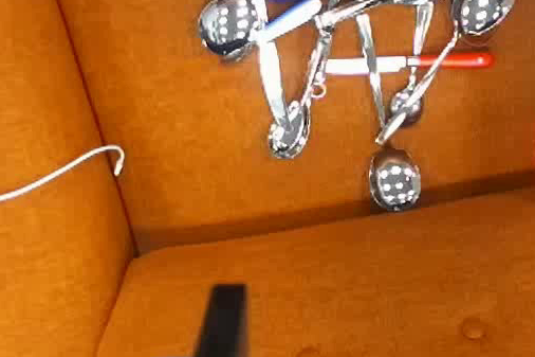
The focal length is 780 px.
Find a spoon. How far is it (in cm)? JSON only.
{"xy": [391, 177], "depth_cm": 95.0}
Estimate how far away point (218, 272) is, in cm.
93.1
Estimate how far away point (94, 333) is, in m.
0.908
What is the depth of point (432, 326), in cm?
78.2
